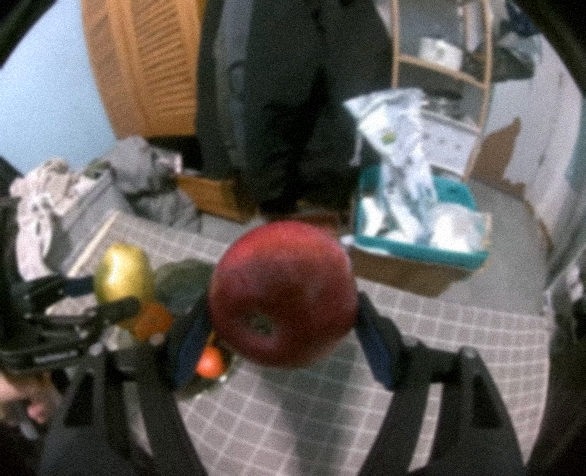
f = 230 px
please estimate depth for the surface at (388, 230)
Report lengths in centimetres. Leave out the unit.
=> 50.9
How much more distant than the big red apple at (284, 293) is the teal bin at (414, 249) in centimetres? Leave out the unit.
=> 34.7
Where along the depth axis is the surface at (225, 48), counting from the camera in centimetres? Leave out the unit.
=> 36.9
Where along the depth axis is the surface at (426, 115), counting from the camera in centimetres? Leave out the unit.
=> 45.8
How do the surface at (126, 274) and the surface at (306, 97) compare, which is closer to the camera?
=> surface at (126, 274)
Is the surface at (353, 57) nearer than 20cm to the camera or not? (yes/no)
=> No
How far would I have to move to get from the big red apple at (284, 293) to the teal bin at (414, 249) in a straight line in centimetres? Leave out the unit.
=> 44.4
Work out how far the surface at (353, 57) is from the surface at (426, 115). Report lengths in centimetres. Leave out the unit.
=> 26.1
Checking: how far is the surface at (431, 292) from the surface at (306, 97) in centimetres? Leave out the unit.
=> 59.1
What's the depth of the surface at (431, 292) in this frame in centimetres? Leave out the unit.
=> 52.1
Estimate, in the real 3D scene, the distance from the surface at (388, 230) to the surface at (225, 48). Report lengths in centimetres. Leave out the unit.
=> 58.2
